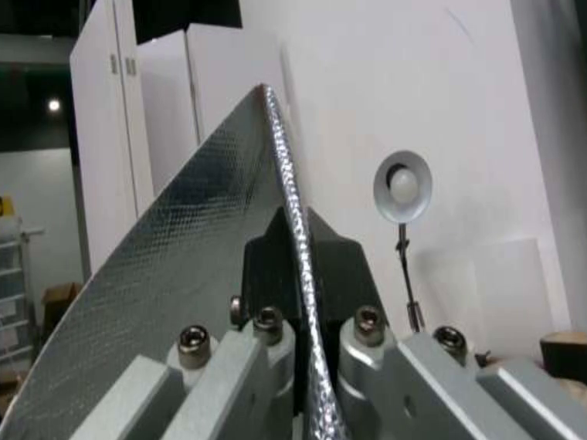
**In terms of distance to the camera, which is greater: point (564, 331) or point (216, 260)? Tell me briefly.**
Point (564, 331) sits farther back.

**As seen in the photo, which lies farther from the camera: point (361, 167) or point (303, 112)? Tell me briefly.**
Point (303, 112), I'd say.

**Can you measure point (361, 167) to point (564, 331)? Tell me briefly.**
My estimate is 67 cm.

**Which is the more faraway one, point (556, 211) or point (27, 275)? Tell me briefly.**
Point (27, 275), I'd say.

